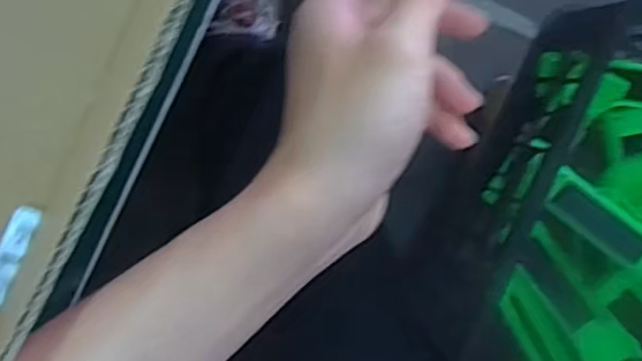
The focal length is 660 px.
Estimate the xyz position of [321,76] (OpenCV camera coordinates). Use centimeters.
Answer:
(0.0, -4.0, 24.9)

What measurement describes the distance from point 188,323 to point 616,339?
22.06 inches

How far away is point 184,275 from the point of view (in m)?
0.246

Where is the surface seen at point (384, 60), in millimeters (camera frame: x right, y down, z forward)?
(23, -45, 244)

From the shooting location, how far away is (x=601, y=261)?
69.2 cm

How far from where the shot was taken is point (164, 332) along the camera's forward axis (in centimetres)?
24.8

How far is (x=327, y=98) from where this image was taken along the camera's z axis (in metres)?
0.247

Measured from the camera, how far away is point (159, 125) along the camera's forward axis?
0.925 ft

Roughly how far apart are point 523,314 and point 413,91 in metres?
0.495

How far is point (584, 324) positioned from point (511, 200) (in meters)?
0.172

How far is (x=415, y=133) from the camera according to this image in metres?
0.252

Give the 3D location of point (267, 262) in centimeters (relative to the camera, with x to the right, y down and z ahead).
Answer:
(-2.0, 2.9, 24.9)

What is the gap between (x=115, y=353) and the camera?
24.1 centimetres

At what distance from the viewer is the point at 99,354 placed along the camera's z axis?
238mm

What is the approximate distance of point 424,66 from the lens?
0.812 feet

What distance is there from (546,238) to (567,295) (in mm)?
59

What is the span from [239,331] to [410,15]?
13.7 centimetres
